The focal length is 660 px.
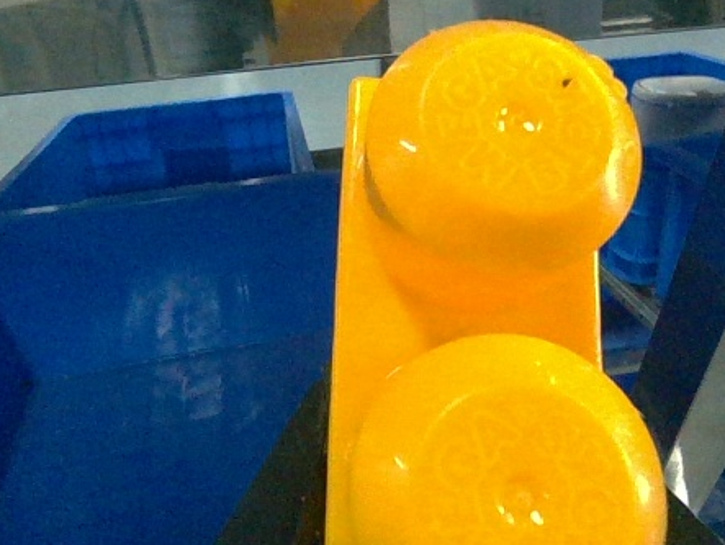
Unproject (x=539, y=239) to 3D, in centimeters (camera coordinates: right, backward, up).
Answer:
(1.7, -6.2, 0.3)

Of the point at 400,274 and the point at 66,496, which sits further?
the point at 66,496

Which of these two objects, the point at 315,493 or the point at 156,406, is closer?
the point at 315,493

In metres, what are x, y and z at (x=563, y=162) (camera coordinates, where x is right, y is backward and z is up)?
(0.019, -0.061, 0.010)

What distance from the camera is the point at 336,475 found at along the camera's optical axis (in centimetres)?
7.1

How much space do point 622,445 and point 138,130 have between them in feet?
3.308

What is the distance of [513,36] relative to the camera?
0.213ft

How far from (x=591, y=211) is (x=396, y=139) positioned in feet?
0.066

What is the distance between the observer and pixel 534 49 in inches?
2.52

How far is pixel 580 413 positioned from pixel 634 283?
757 mm

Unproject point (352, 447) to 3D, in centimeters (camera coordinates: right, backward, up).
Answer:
(-0.1, -6.6, -1.8)

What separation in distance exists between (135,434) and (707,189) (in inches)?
18.87

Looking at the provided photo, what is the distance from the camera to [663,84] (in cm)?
92.5

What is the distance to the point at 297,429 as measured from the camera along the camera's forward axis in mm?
77

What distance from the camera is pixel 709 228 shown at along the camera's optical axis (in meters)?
0.250

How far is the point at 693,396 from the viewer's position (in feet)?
0.925

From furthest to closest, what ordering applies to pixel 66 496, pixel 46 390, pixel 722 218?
pixel 46 390 > pixel 66 496 > pixel 722 218

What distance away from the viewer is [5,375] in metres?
0.573

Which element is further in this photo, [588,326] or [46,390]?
[46,390]

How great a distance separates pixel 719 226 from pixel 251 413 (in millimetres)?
422

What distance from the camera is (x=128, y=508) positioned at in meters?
0.495

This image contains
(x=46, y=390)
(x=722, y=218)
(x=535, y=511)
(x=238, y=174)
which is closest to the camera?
(x=535, y=511)

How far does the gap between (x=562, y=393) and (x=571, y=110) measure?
0.089 ft
